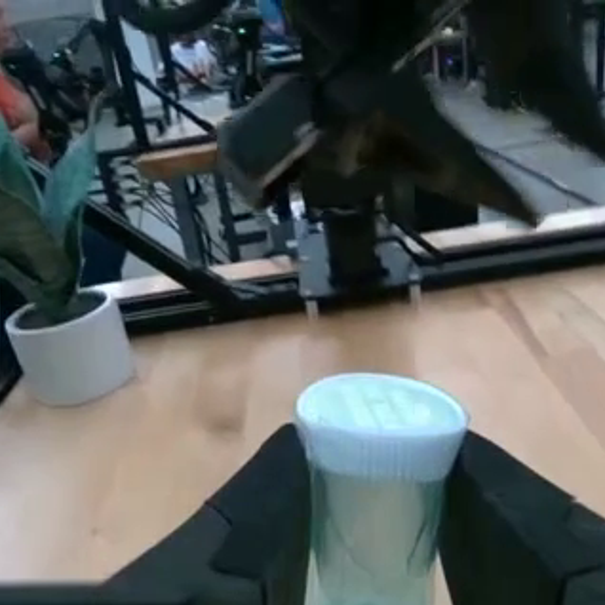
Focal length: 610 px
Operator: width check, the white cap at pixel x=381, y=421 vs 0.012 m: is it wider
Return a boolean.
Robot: True
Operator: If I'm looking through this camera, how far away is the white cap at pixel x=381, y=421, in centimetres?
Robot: 8.9
